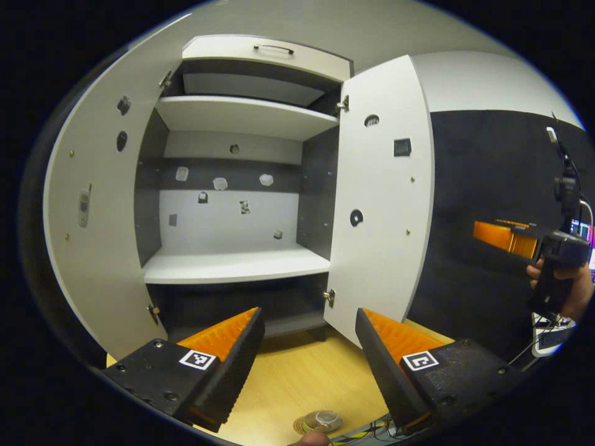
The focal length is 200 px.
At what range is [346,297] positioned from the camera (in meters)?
0.419

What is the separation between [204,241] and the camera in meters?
0.603

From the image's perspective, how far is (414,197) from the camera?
271 millimetres

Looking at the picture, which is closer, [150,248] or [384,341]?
[384,341]

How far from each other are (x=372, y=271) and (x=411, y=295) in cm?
10.0

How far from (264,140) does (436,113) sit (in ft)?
4.173

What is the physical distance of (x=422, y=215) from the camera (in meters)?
0.257

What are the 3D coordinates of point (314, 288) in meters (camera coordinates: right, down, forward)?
(0.049, 0.225, 0.563)

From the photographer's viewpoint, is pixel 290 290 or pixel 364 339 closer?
pixel 364 339

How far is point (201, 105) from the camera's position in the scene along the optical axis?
35.2cm

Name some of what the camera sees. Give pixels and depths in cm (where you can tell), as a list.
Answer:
- cabinet (239,186): 63.0 cm
- bottle (323,420)

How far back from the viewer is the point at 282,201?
705 millimetres

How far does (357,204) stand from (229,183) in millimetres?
425

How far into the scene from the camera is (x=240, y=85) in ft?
1.595

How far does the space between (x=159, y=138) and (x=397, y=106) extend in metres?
0.599

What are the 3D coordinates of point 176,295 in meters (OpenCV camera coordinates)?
(-0.415, 0.275, 0.541)

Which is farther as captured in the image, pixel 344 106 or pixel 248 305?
pixel 248 305

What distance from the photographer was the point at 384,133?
0.320 meters
